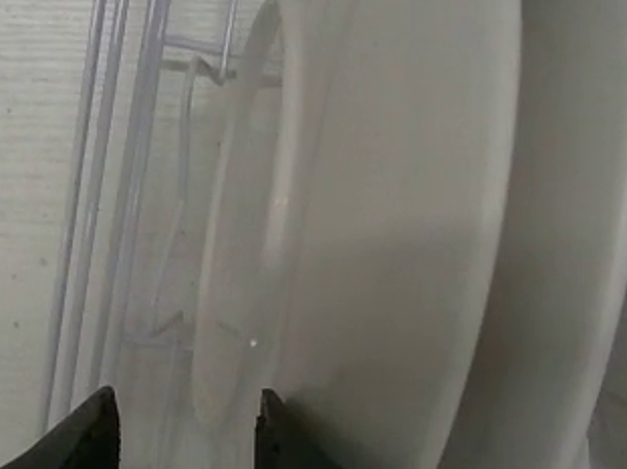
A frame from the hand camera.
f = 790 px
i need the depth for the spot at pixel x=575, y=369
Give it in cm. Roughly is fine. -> 12
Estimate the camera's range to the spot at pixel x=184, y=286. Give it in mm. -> 314
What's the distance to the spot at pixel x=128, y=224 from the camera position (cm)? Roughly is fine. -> 31
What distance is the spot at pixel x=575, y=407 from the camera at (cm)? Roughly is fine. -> 12
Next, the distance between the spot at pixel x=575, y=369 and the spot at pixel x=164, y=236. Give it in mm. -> 212
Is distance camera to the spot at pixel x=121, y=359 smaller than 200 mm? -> No
